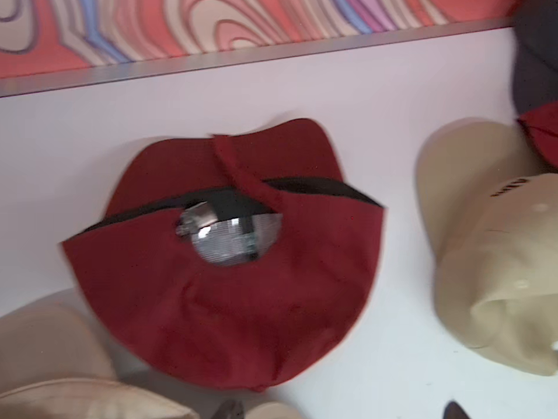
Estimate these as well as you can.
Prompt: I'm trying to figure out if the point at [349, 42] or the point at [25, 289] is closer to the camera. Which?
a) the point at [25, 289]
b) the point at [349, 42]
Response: a) the point at [25, 289]

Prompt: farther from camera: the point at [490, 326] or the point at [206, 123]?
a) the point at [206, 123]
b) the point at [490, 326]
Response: a) the point at [206, 123]

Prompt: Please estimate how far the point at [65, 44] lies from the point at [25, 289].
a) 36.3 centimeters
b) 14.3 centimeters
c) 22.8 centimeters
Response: c) 22.8 centimeters

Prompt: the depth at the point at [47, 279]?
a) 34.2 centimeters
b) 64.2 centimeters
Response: a) 34.2 centimeters

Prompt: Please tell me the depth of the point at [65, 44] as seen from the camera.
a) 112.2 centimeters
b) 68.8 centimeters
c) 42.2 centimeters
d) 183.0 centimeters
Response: c) 42.2 centimeters

